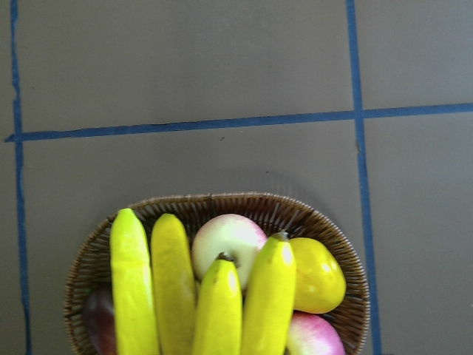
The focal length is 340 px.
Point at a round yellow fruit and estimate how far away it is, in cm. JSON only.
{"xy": [321, 284], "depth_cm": 31.3}
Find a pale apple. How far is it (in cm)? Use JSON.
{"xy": [230, 233], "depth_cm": 32.2}
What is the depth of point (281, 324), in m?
0.28
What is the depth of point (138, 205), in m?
0.35
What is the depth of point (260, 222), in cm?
38.2
